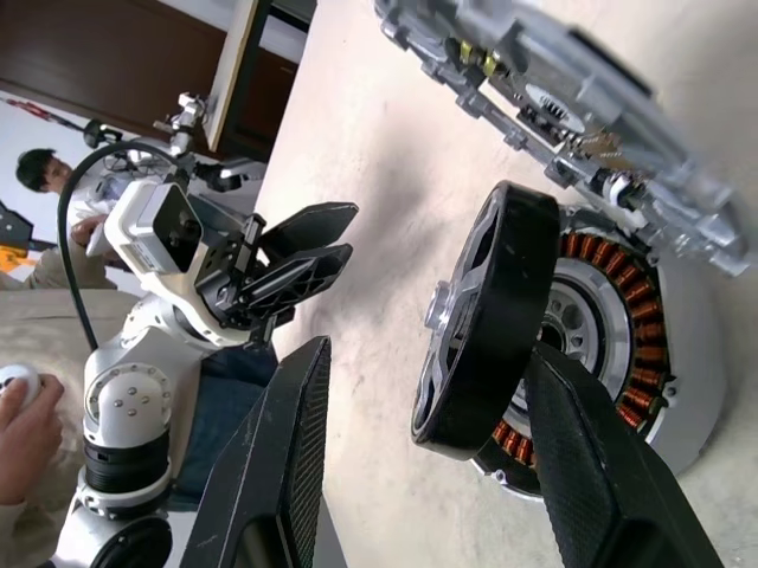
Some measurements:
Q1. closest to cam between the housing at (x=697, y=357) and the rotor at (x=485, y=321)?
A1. the rotor

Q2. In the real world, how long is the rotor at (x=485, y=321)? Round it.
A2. ~6 centimeters

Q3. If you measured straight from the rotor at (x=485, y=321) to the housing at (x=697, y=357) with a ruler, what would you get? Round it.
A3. ~7 centimeters

